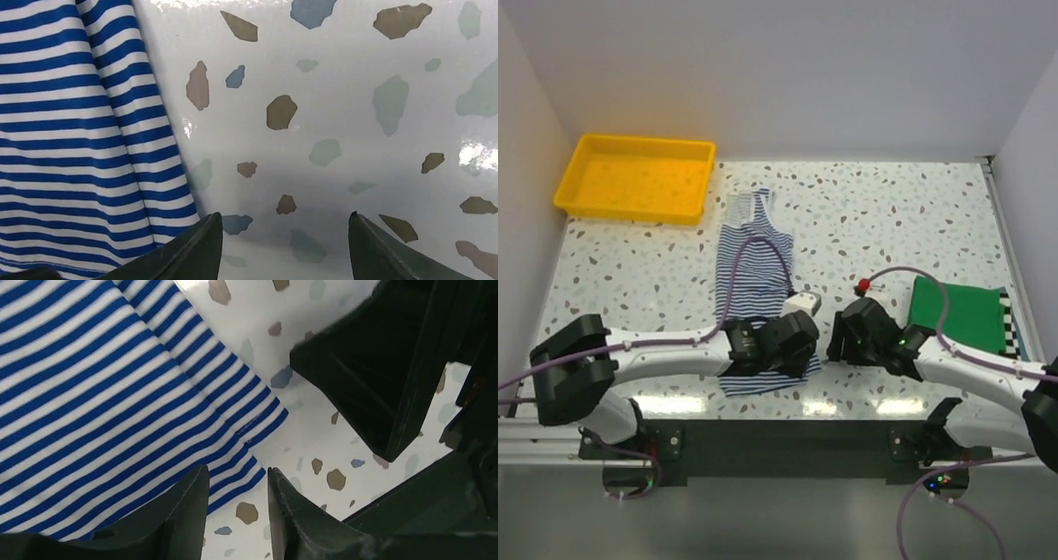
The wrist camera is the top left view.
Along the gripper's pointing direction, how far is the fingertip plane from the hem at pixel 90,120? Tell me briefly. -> Estimated 47mm.
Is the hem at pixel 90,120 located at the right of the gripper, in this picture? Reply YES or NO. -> NO.
